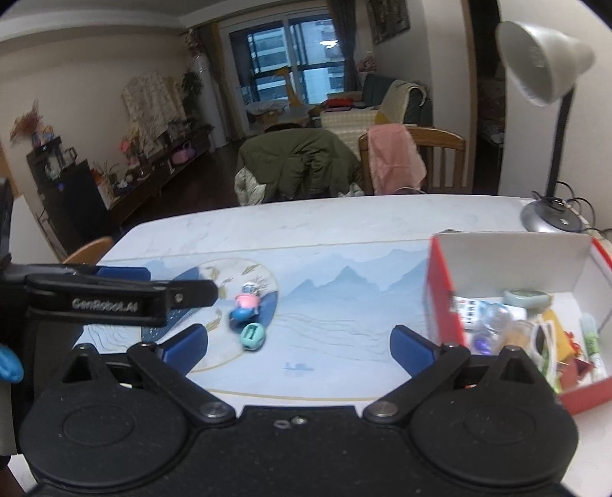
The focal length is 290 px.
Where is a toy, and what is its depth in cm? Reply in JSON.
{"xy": [253, 333], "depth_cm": 36.6}
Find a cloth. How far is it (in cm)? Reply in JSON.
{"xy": [396, 163], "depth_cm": 106.7}
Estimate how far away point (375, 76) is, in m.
3.179
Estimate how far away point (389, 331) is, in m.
0.349
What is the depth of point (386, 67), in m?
2.780
